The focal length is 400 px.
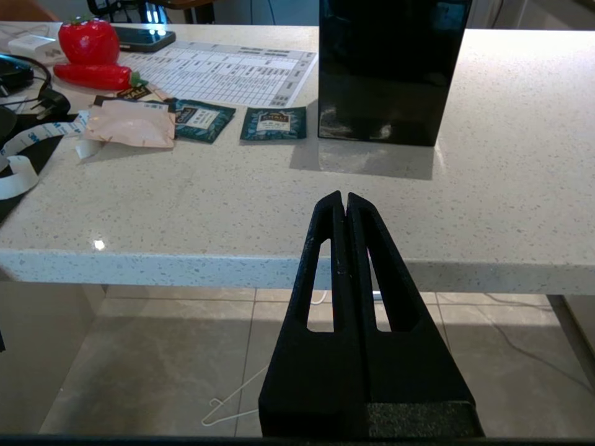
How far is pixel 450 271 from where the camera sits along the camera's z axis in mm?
329

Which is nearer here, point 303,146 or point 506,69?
point 303,146

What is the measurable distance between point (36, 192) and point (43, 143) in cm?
9.2

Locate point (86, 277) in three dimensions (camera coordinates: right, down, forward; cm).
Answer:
(-18.7, 4.8, 36.1)

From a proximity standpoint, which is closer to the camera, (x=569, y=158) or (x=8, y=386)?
(x=569, y=158)

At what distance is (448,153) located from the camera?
44.7 centimetres

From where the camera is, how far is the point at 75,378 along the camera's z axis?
49.53 inches

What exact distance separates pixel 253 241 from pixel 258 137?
6.48 inches

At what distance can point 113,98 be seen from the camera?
492 millimetres

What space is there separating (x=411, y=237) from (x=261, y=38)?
555 millimetres

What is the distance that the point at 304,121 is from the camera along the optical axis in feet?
1.633

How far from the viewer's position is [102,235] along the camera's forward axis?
1.166 feet

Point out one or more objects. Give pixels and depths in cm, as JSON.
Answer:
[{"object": "tissue box", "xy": [389, 69], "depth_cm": 40.3}]

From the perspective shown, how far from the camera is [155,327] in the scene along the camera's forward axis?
137.9 centimetres

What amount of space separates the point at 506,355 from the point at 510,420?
203 millimetres

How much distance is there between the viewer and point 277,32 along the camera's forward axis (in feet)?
2.499

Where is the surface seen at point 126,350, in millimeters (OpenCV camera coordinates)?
(-555, 416, 1322)

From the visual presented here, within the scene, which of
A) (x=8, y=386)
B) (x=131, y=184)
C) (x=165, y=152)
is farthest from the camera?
(x=8, y=386)
